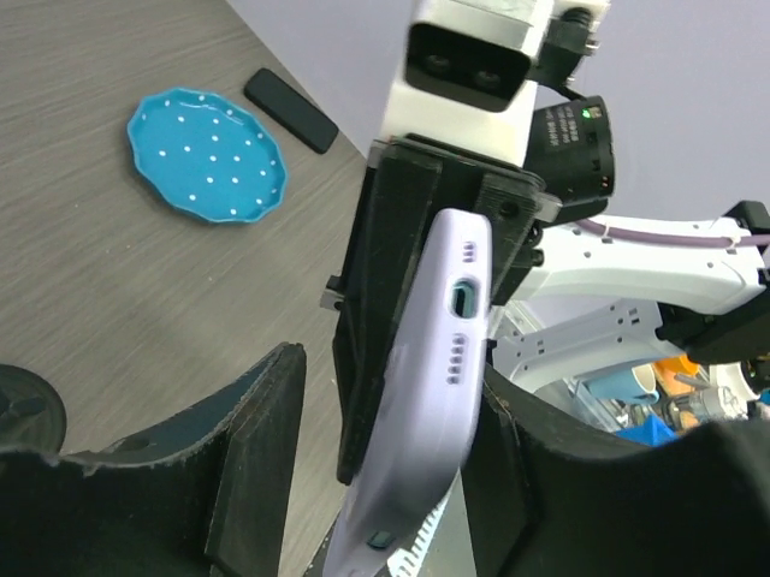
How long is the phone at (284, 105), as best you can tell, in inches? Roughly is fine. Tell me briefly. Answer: Around 6 inches long.
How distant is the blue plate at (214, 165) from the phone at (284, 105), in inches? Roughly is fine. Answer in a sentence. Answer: They're about 7 inches apart.
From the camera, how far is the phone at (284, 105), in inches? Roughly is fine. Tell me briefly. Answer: About 28 inches from the camera.
